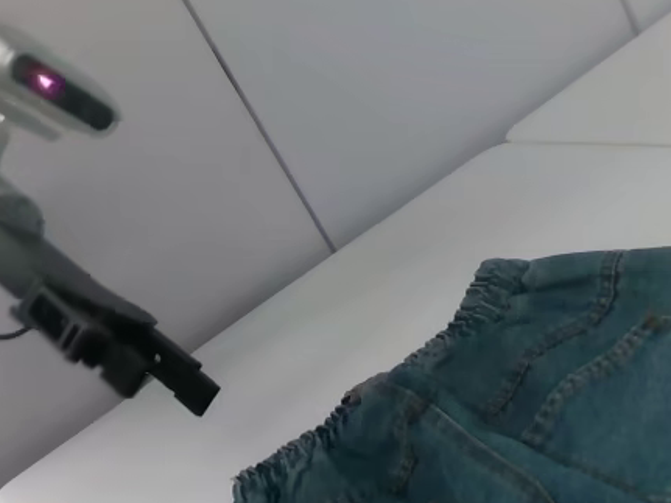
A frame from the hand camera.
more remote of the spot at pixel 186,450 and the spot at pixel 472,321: The spot at pixel 186,450.
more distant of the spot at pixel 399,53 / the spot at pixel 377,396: The spot at pixel 399,53.
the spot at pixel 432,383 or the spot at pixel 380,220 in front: The spot at pixel 432,383.
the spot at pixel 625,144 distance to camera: 776 millimeters.
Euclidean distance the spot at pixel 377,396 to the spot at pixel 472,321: 81 millimeters.
